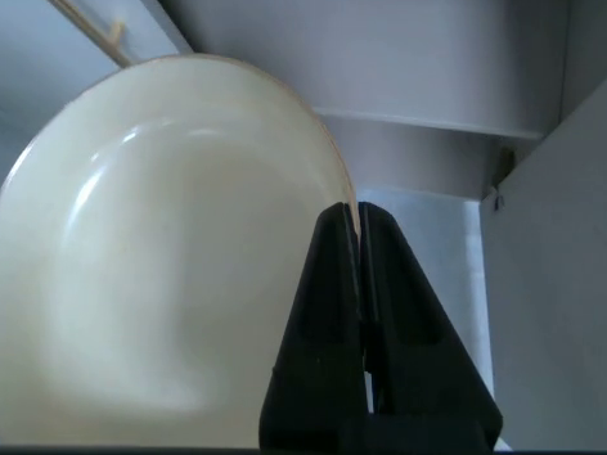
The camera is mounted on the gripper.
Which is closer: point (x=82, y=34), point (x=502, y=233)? Point (x=82, y=34)
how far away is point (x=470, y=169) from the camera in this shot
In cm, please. 70.9 cm
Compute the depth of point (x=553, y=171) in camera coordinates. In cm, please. 41.6 cm
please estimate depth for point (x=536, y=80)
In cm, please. 43.6 cm
